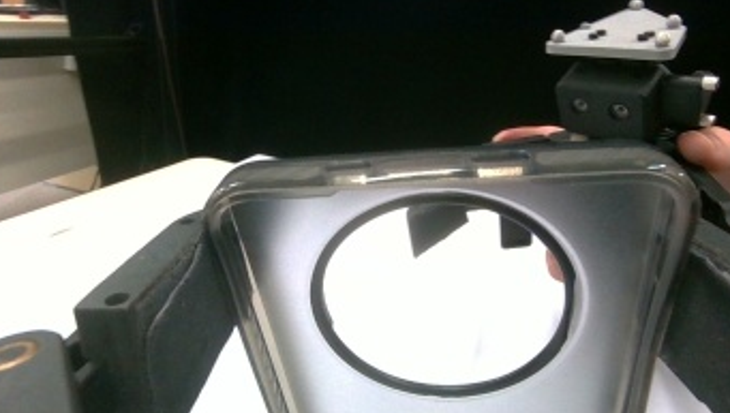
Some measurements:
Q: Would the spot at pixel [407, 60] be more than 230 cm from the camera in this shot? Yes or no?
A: no
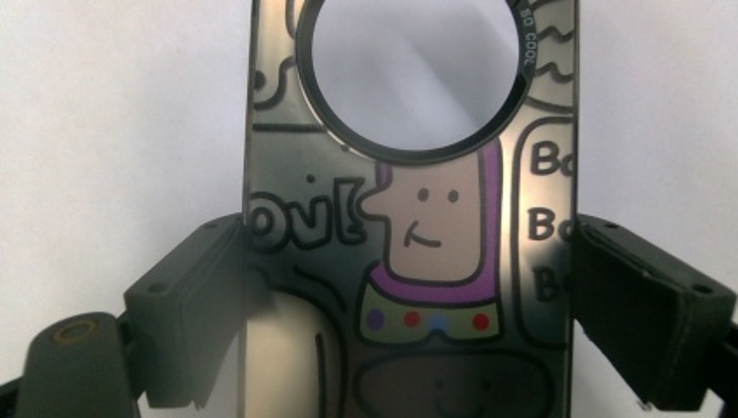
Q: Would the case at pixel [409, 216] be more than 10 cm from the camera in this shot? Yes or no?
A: no
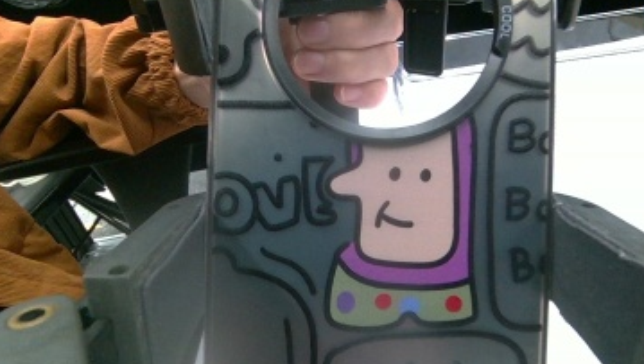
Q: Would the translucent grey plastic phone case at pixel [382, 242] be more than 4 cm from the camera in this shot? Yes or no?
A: yes
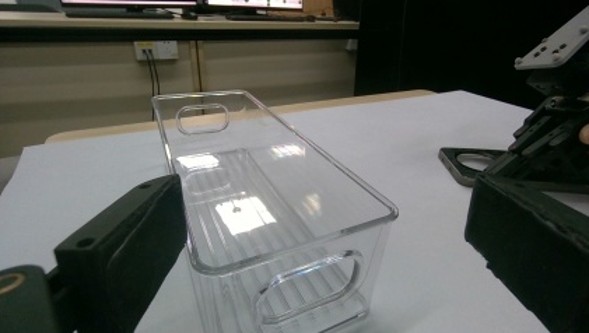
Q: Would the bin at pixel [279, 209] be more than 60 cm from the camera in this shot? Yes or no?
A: no
